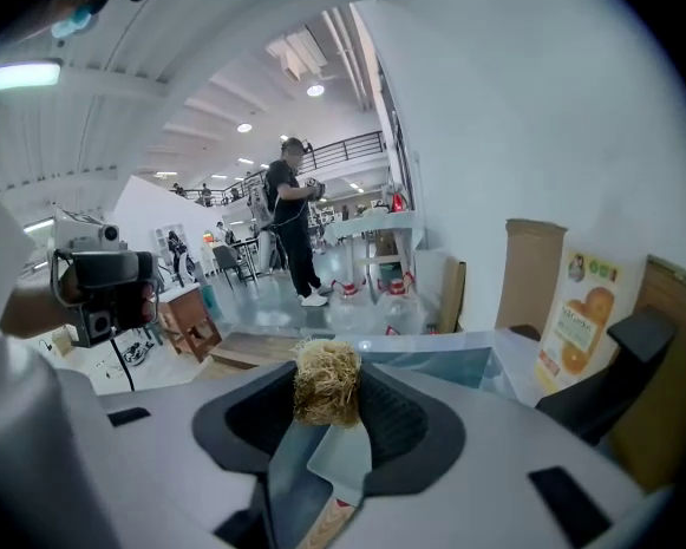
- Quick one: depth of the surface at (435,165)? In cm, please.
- 101 cm
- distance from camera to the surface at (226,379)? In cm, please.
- 7 cm
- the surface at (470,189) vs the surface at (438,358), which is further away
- The surface at (470,189)
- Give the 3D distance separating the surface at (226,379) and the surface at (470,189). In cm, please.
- 88 cm
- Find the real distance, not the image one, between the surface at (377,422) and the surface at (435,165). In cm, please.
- 135 cm
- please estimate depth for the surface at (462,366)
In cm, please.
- 29 cm
